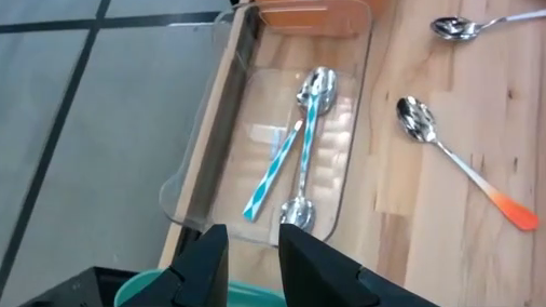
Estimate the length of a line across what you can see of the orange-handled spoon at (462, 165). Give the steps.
Real size ≈ 16.8 cm
Opposite edges: (398, 101), (526, 229)
Apparent size = √((526 - 398)² + (229 - 101)²) = 181 px
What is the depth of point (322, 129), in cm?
41.9
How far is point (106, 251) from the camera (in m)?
1.438
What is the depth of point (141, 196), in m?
1.466
